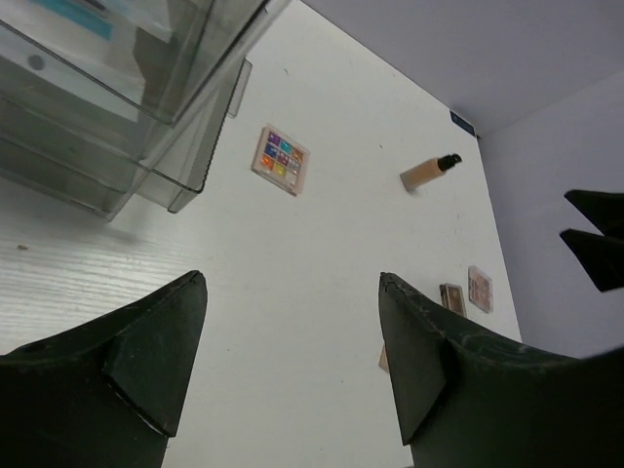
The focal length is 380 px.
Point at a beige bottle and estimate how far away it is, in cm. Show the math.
Position in the image: (429, 173)
Endpoints: (403, 184), (459, 156)
Apparent size = sqrt((459 - 403)^2 + (184 - 156)^2) = 63 px
Actual size: about 10.3 cm
Distance = focal length * actual size / apparent size = 380 * 10.3 / 63 = 62.1 cm
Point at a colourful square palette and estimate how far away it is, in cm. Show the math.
Position in the image: (281, 160)
Endpoints: (258, 146), (305, 175)
Apparent size = sqrt((305 - 258)^2 + (175 - 146)^2) = 55 px
Actual size: about 7.5 cm
Distance = focal length * actual size / apparent size = 380 * 7.5 / 55 = 51.8 cm
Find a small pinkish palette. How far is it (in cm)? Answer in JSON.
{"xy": [481, 289], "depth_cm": 72.9}
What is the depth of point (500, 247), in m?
0.852
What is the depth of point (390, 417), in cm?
48.7
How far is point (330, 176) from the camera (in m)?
0.547
